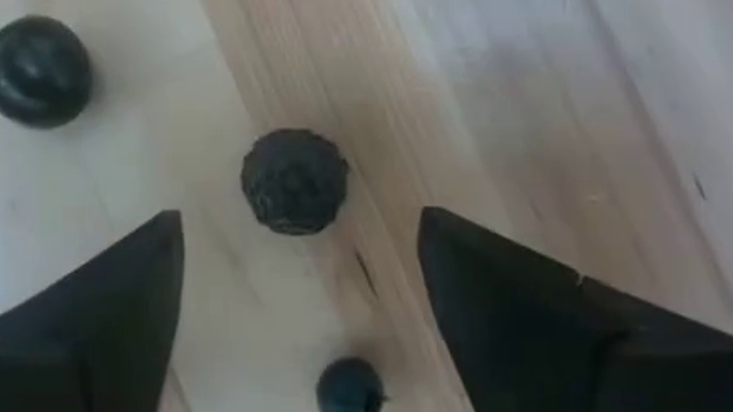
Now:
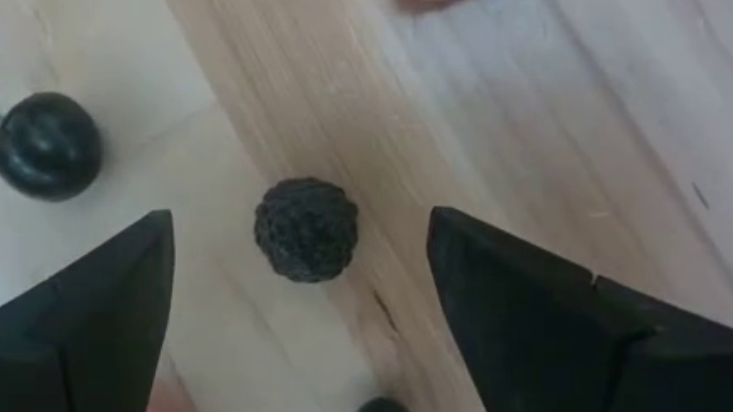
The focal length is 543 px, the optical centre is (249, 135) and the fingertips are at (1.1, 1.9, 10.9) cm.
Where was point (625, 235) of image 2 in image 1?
[617, 221]
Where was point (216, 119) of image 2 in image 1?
[213, 60]
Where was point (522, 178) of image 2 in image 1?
[520, 153]
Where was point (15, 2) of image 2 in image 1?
out of view
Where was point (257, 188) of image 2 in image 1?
[248, 134]
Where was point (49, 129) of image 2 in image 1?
[39, 55]
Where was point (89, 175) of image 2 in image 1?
[78, 104]
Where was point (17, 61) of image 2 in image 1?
out of view
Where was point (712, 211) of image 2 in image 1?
[709, 205]
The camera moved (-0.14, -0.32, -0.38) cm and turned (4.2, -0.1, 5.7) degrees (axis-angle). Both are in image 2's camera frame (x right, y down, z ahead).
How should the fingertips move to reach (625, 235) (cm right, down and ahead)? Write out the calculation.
Match in image 1: (617, 221)
Lens distortion: small, but the point shifts too little to triangulate reliably
Depth ≈ 11.6 cm
Right of the camera = (x - centre x) × depth / focal length = (625 - 249) × 11.6 / 543 = 8.0 cm
Down from the camera = (y - centre y) × depth / focal length = (235 - 135) × 11.6 / 543 = 2.1 cm
Offset = (right, down, depth) - fingertips = (8.0, 2.1, 11.6) - (1.1, 1.9, 10.9) = (6.9, 0.2, 0.7) cm
Between the fingers? no
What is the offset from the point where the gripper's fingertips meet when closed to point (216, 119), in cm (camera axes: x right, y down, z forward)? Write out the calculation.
Match in image 1: (213, 60)
Lens distortion: small
Without the rotation = (213, 60) rotated by (-4.2, 0.1, -5.7) degrees = (209, 104)
Shift in y = 104 - 119 = -15 px
Pixels from centre = 104 - 135 = -31 px
Depth = (focal length × move down - pixels from centre × move ahead) / shift = (543 × (-0.32) - (-31) × (-0.38)) / (-15) = (-173.76 - 11.78) / (-15) = -185.54 / (-15) = 12.4 cm
Right of the camera = (x - centre x) × depth / focal length = (216 - 249) × 12.4 / 543 = -0.8 cm
Down from the camera = (y - centre y) × depth / focal length = (119 - 135) × 12.4 / 543 = -0.4 cm
Offset = (right, down, depth) - fingertips = (-0.8, -0.4, 12.4) - (1.1, 1.9, 10.9) = (-1.9, -2.3, 1.5) cm
Between the fingers? no
